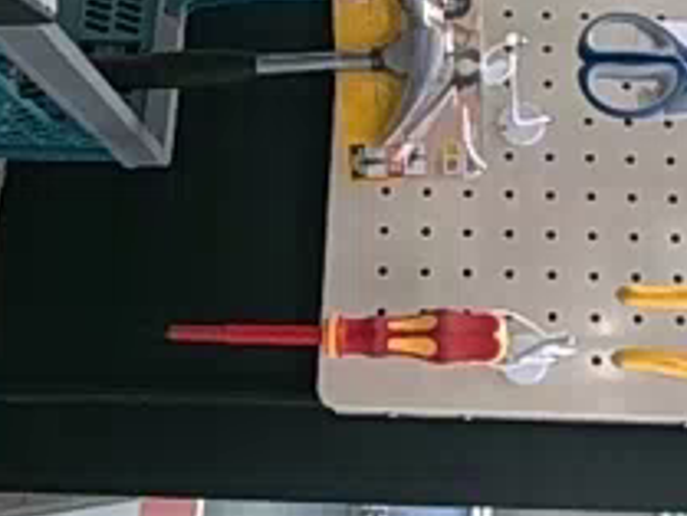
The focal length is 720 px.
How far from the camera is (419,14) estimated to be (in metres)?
0.43

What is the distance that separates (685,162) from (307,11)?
0.32 meters

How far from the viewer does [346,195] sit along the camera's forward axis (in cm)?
51.3

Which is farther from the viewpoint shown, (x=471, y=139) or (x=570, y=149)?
(x=570, y=149)

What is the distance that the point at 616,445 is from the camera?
489mm

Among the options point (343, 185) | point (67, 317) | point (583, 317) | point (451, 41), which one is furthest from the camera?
point (67, 317)

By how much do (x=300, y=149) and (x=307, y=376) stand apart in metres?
0.18

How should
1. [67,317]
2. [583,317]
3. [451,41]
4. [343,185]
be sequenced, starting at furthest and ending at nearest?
[67,317]
[343,185]
[583,317]
[451,41]

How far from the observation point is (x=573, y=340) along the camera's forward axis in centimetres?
46.6

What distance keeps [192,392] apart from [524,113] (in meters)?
0.32

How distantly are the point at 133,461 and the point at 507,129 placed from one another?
36.6cm

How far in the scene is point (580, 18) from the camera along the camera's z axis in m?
0.53

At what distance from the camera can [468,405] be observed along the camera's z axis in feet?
1.54

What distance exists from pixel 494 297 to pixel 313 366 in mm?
141

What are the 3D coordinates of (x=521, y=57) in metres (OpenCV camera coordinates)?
(0.133, -0.150, 0.527)

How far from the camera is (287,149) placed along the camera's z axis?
56.9 cm

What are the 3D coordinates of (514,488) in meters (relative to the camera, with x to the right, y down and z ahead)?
(0.121, 0.163, 0.491)

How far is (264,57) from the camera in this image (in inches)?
17.67

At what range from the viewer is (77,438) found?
544mm

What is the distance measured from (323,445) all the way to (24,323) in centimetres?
24.8

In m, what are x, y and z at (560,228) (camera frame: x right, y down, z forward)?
(0.153, -0.021, 0.492)

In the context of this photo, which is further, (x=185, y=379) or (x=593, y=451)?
(x=185, y=379)

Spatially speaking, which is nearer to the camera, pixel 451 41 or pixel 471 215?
pixel 451 41
